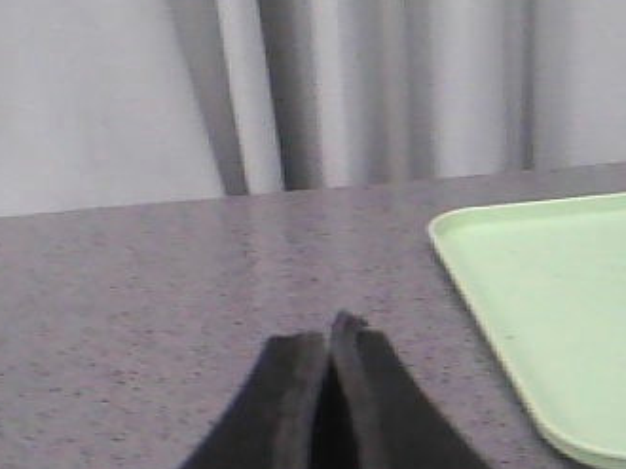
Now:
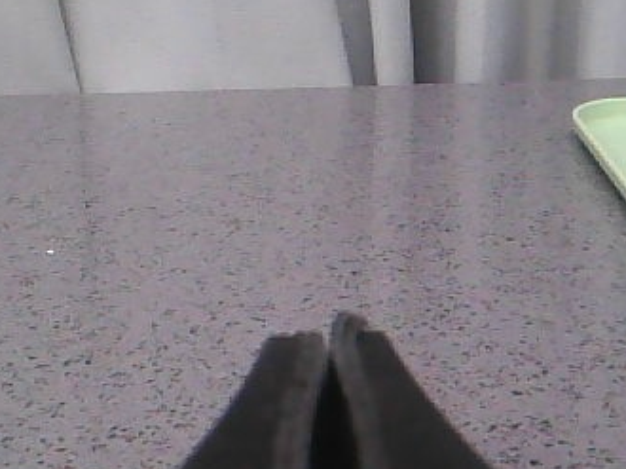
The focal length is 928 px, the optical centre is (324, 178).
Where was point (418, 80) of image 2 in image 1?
[288, 187]
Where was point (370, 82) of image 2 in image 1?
[243, 192]
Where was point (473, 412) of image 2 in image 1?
out of view
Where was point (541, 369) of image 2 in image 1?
out of view
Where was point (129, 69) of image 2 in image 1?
[0, 192]
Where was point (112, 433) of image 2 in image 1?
out of view
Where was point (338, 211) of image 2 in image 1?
[217, 353]
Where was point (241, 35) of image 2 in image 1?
[113, 154]
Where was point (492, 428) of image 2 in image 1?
out of view
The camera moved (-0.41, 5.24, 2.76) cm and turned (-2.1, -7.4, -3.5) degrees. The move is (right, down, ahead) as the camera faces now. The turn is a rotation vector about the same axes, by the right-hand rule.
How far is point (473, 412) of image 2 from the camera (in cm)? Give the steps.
Same point in image 1: out of view, so can't triangulate
Depth by eye ≈ 27.9 cm
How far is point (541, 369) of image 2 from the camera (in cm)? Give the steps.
Same point in image 1: out of view, so can't triangulate
Depth by eye ≈ 30.0 cm
